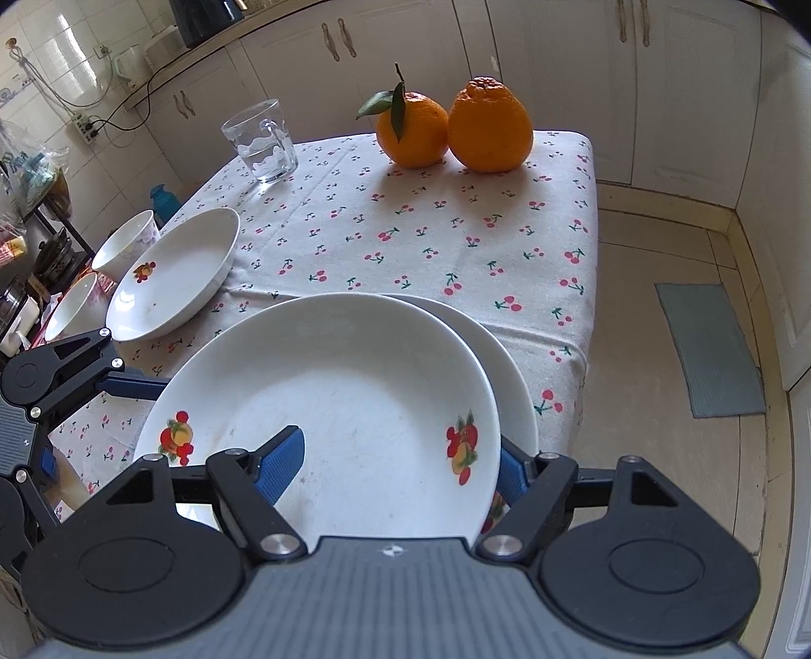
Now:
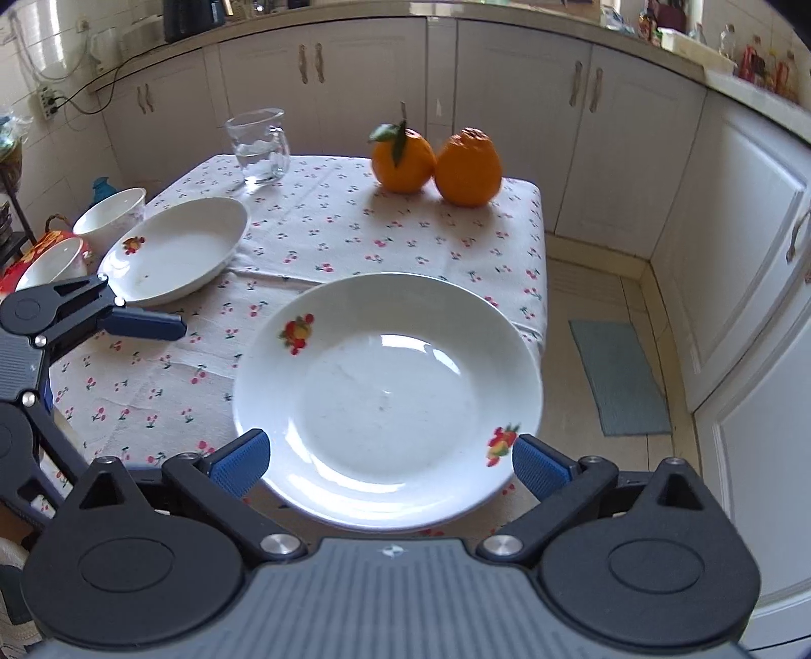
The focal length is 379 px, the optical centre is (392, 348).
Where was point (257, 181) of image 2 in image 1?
[268, 179]
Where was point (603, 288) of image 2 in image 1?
[689, 244]
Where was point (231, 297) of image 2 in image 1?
[223, 322]
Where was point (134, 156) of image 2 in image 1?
[187, 160]
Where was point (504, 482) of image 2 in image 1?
hidden
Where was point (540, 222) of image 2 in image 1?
[588, 181]
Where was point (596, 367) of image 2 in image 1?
[685, 337]
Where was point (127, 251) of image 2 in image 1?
[139, 279]
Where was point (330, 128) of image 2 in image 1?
hidden
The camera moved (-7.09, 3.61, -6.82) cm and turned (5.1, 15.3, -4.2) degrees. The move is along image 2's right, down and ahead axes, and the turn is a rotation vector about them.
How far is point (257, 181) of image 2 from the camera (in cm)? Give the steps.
Same point in image 1: (268, 179)
Lens distortion: too large to triangulate
Estimated depth: about 47.1 cm
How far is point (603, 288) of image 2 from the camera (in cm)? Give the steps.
Same point in image 1: (689, 244)
Lens distortion: too large to triangulate
Estimated depth: about 115.8 cm
